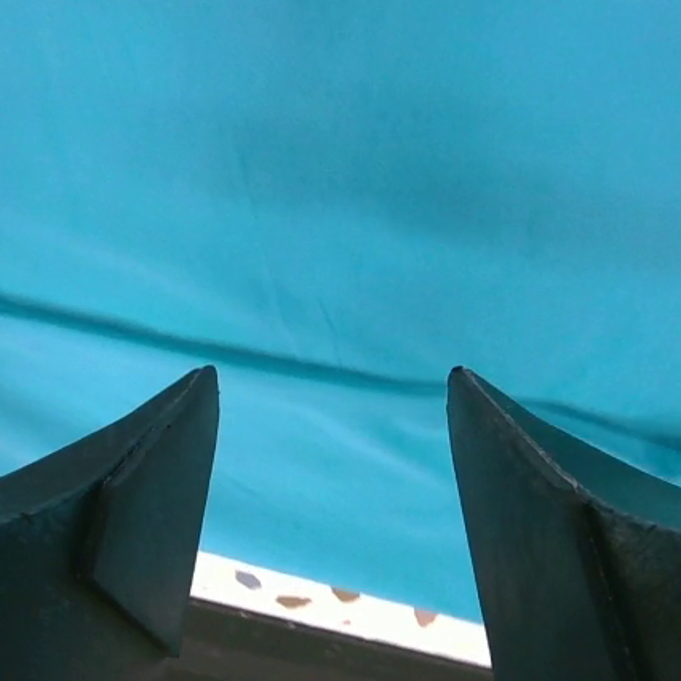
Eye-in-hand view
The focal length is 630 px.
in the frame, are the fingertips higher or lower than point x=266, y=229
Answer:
lower
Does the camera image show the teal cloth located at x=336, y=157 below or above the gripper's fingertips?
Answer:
above
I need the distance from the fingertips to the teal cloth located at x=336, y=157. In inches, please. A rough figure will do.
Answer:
3 in
